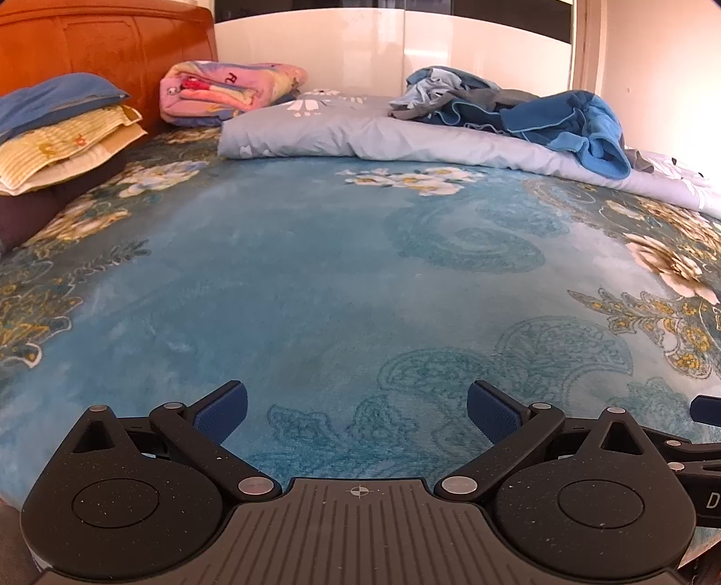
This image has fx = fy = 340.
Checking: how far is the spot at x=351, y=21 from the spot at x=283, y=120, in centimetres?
144.1 centimetres
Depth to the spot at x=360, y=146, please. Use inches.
22.0 inches
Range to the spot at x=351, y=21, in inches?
56.0 inches
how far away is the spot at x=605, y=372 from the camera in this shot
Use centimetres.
18.0 centimetres
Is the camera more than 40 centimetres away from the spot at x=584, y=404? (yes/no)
no
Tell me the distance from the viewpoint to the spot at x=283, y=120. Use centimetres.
56.0 centimetres
